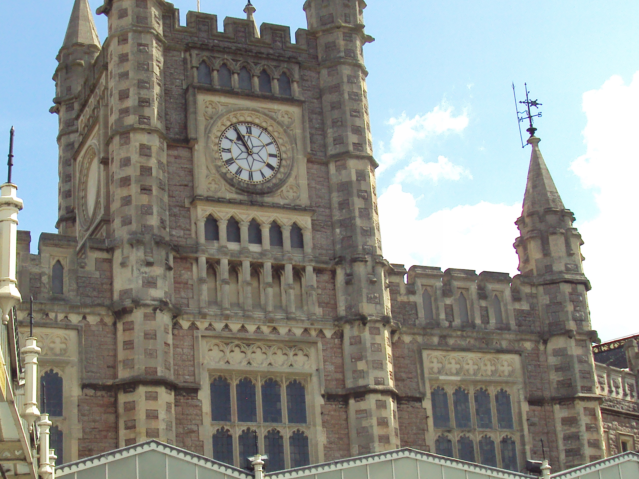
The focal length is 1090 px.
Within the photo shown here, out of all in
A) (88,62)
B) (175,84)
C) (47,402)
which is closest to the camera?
(47,402)

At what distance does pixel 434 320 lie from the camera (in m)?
30.4

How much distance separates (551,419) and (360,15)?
43.0 ft

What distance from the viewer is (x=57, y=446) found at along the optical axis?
82.9 ft

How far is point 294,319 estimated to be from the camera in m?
28.3

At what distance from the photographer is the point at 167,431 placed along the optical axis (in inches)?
996

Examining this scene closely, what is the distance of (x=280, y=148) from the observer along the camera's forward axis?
3073cm

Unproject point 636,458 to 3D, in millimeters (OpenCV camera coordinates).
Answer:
(7341, 5090, 25436)

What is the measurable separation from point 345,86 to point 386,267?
216 inches

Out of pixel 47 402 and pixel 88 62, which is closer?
pixel 47 402

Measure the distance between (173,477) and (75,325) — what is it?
6988 millimetres

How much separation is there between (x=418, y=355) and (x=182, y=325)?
6756mm

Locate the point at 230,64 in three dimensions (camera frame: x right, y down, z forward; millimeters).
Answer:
(-2527, -4930, 31003)

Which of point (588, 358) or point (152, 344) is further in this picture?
point (588, 358)

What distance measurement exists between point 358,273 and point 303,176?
11.0ft

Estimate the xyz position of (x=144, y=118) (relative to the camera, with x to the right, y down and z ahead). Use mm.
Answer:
(-4549, -3155, 28324)

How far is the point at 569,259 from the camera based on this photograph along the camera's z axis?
3243 centimetres

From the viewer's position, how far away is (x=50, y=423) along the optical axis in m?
22.3

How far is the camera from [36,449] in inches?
690

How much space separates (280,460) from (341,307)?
14.4 ft

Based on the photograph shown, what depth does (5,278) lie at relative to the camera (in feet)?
32.6

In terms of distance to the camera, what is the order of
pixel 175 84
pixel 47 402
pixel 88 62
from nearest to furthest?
pixel 47 402, pixel 175 84, pixel 88 62
